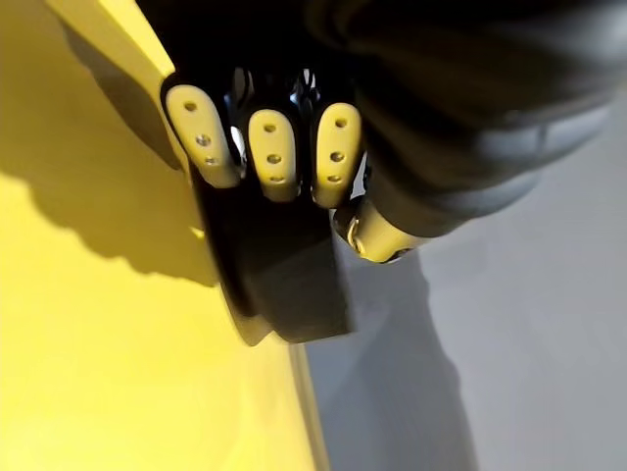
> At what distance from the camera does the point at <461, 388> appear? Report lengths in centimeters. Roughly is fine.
About 62 centimeters from the camera.
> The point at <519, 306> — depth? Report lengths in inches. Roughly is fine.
Looks like 26 inches.
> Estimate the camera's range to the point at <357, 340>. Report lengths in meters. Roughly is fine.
About 0.63 meters from the camera.
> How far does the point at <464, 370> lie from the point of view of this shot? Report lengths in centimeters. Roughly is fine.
The point at <464, 370> sits about 62 centimeters away.
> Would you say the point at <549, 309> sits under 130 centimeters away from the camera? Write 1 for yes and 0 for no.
1
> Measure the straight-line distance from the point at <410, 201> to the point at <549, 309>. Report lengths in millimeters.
I'd say 765 millimeters.
